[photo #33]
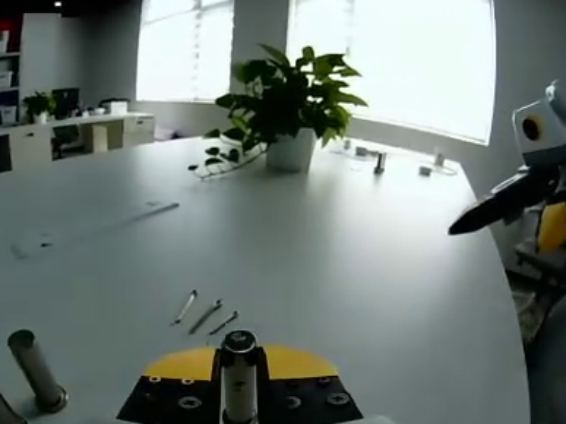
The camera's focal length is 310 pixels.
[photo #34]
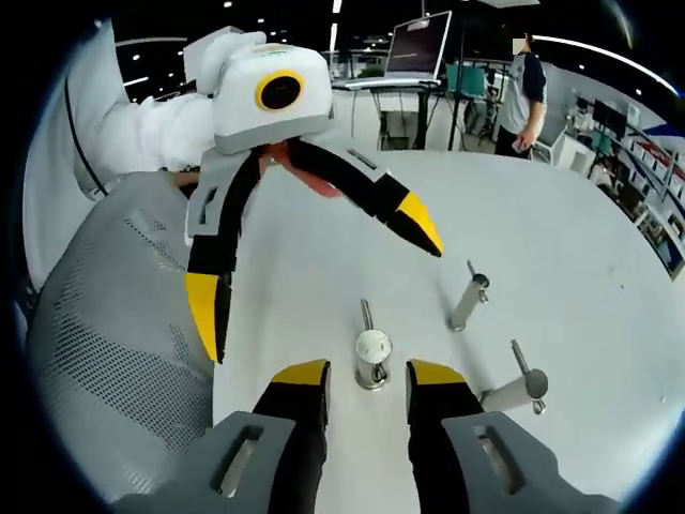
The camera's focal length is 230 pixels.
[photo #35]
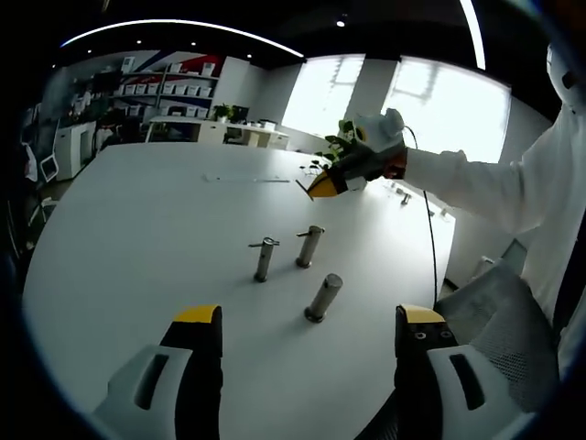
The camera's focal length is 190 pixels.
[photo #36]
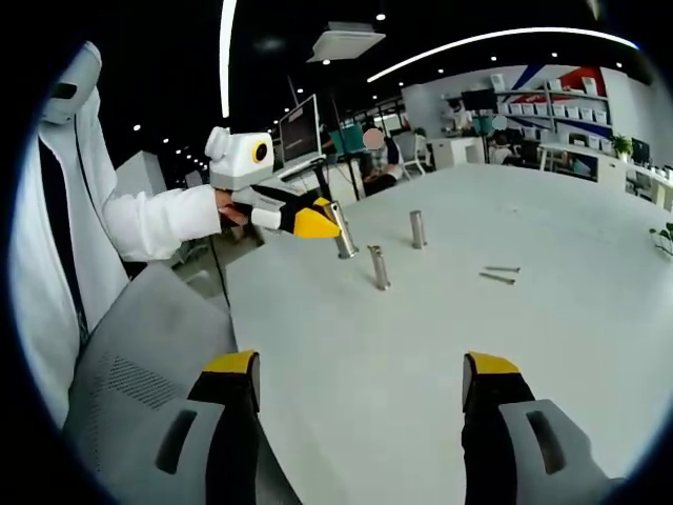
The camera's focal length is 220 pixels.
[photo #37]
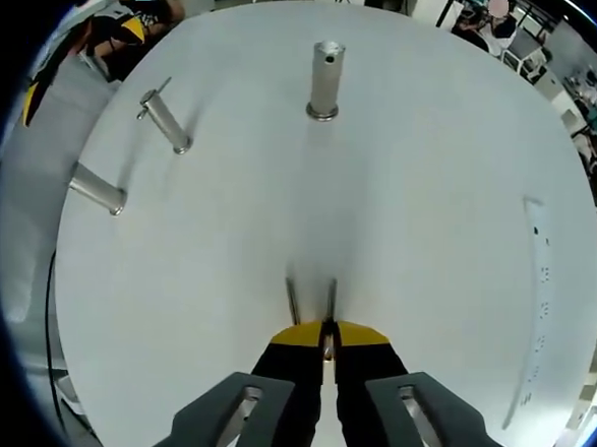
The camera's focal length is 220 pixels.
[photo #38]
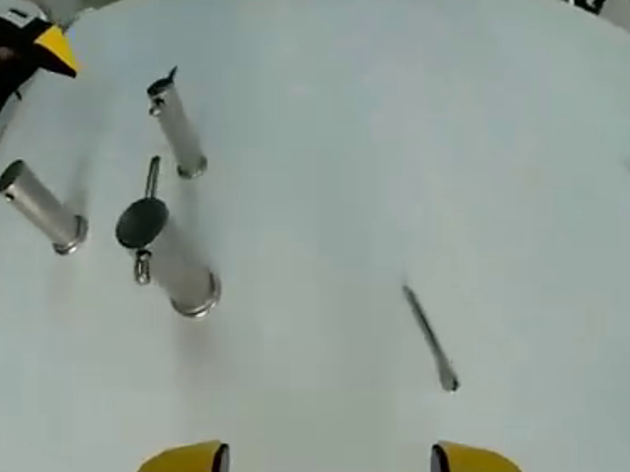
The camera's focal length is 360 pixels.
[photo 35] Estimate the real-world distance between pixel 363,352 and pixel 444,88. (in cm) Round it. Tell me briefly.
288 cm

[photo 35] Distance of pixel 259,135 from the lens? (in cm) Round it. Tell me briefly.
Maybe 322 cm.

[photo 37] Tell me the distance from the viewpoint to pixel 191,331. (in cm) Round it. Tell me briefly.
Roughly 12 cm from the viewpoint.

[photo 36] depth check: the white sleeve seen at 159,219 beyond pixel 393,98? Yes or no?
no

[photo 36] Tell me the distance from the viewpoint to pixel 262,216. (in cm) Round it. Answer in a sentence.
It's about 22 cm away.

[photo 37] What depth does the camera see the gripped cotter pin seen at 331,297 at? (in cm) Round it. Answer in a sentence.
It's 12 cm away.

